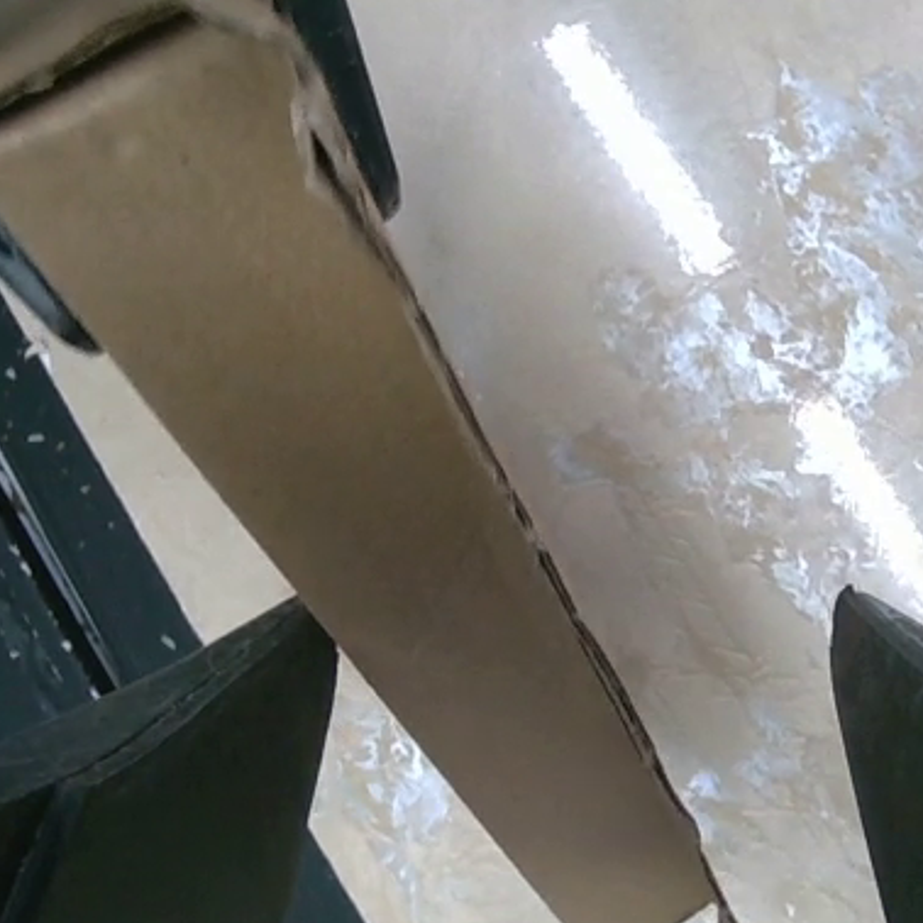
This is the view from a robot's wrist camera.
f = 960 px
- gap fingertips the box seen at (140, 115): 3.6 in
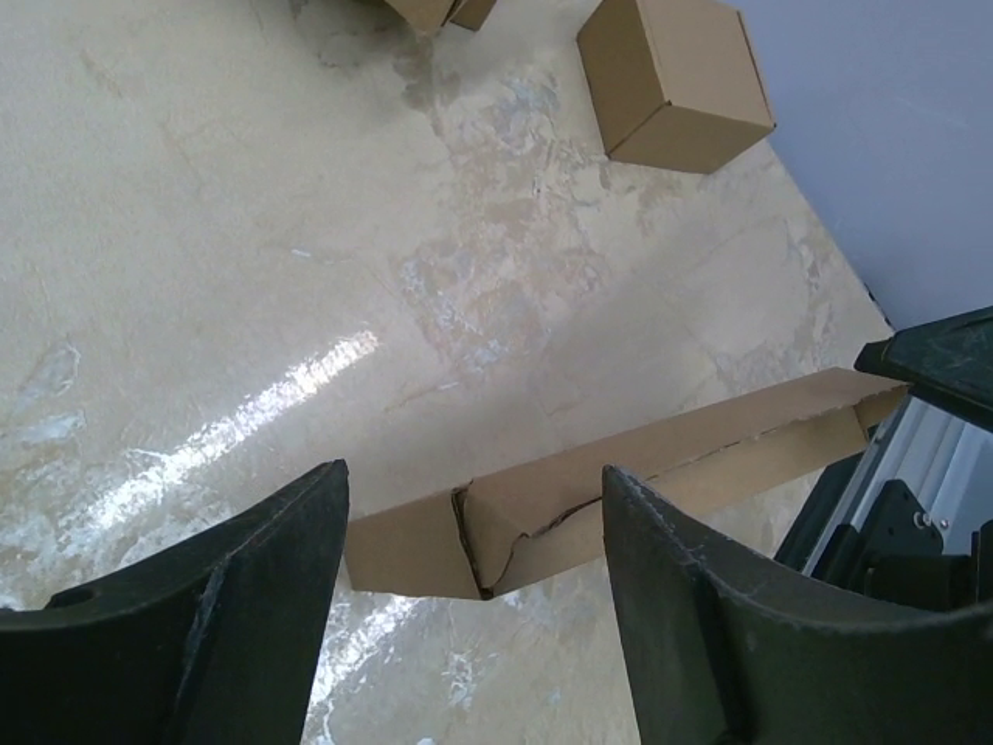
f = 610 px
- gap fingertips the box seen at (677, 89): 13.1 in
